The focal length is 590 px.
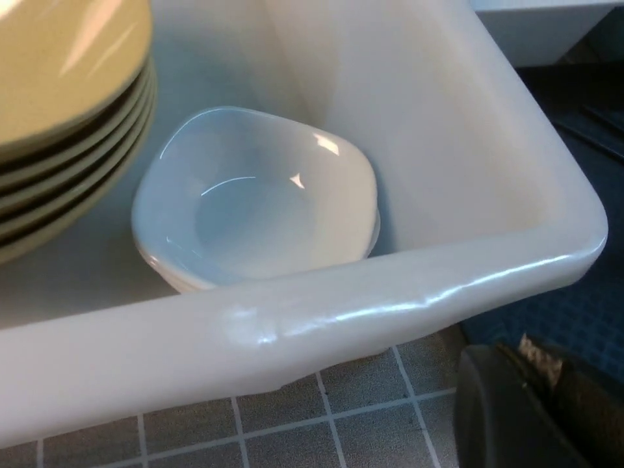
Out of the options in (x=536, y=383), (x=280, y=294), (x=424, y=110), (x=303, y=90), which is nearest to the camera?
(x=536, y=383)

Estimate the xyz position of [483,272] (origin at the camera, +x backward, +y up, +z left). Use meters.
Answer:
(-0.203, -0.013, -0.058)

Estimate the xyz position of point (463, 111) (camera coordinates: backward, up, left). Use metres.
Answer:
(-0.265, 0.055, -0.067)

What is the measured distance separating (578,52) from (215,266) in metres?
0.379

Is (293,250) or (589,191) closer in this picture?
(589,191)

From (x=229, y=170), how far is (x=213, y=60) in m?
0.150

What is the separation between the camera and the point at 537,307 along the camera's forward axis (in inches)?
14.78

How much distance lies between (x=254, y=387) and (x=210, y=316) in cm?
2.5

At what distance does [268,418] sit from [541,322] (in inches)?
7.11

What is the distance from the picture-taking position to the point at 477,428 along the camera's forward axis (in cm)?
10.3

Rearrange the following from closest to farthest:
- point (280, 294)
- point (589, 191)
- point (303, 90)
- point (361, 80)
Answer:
point (280, 294), point (589, 191), point (361, 80), point (303, 90)

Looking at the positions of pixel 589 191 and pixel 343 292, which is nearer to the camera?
pixel 343 292

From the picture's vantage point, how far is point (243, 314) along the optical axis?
0.177m

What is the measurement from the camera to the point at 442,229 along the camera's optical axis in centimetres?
29.3

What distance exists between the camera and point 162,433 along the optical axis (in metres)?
0.296

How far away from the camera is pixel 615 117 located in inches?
18.78

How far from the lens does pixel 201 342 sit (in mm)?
172

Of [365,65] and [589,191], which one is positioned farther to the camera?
[365,65]

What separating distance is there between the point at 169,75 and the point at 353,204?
0.198m

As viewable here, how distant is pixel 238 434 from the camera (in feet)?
0.990

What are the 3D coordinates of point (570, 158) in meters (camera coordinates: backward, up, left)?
(-0.239, 0.030, -0.103)

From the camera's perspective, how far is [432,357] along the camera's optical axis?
342 mm
